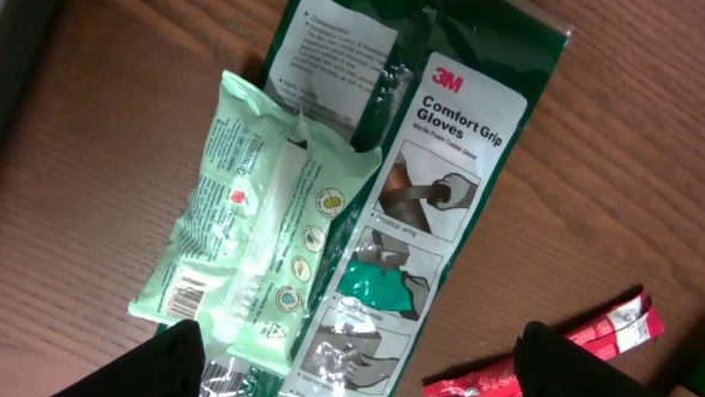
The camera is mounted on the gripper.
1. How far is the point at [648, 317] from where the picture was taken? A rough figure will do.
Roughly 24 centimeters.
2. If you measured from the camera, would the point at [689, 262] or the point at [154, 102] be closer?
The point at [154, 102].
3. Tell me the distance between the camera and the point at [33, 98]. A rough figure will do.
Roughly 19 centimeters.
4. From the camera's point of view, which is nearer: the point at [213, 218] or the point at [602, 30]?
The point at [213, 218].
